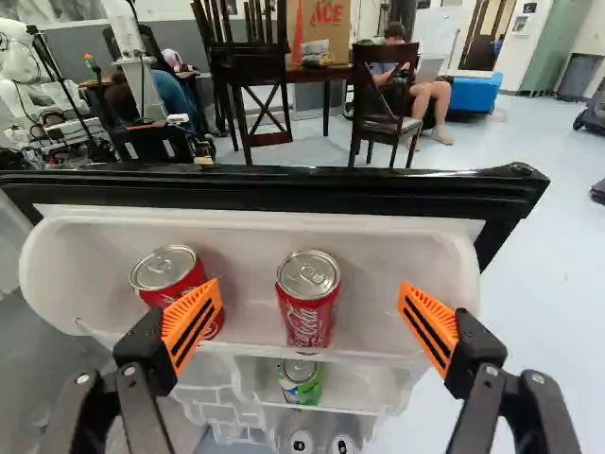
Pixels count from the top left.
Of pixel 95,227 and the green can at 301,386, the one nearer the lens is pixel 95,227.
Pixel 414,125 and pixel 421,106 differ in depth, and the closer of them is pixel 414,125.
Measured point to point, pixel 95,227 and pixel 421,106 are 282.4 cm apart.
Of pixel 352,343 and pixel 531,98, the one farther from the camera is pixel 531,98.
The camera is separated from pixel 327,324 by 19.9 cm.
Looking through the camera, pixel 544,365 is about 78.9 cm away.
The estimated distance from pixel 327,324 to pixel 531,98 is 745.9 cm.
